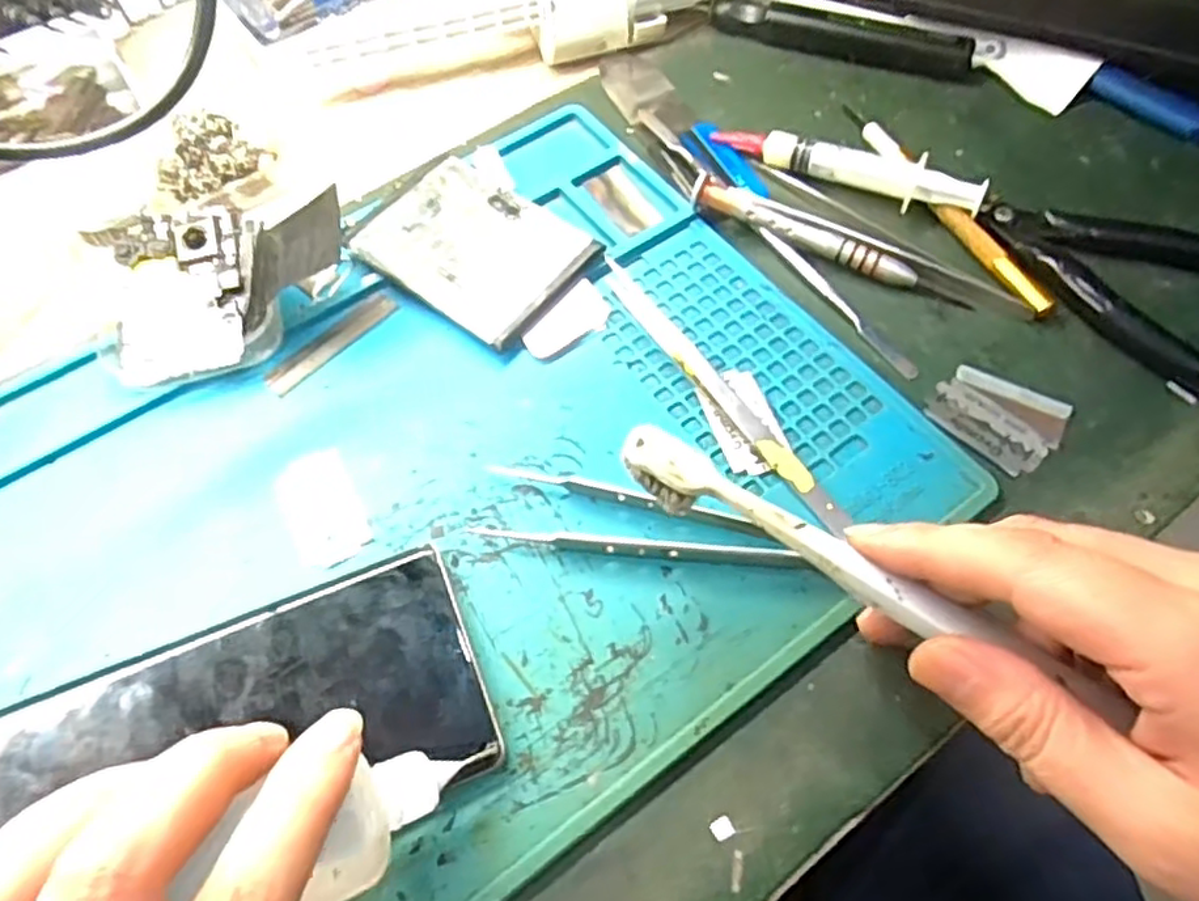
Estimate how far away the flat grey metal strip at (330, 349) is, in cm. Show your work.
Edges: (269, 389), (391, 297)
Physical size across the line of sight ~ 5.8 cm
Size in the image = sqrt((391 - 269)**2 + (389 - 297)**2) = 153 px
Focal length ~ 780 px
Depth = focal length * physical size / size in the image = 780 * 5.8 / 153 = 29.6 cm
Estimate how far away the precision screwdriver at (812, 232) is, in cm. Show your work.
Edges: (690, 189), (969, 308)
Physical size across the line of sight ~ 12.0 cm
Size in the image = sqrt((969 - 690)**2 + (308 - 189)**2) = 303 px
Depth = focal length * physical size / size in the image = 780 * 12.0 / 303 = 30.9 cm
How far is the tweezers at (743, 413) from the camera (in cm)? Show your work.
Edges: (607, 274), (844, 529)
Physical size across the line of sight ~ 12.5 cm
Size in the image = sqrt((844 - 607)**2 + (529 - 274)**2) = 348 px
Depth = focal length * physical size / size in the image = 780 * 12.5 / 348 = 28.0 cm
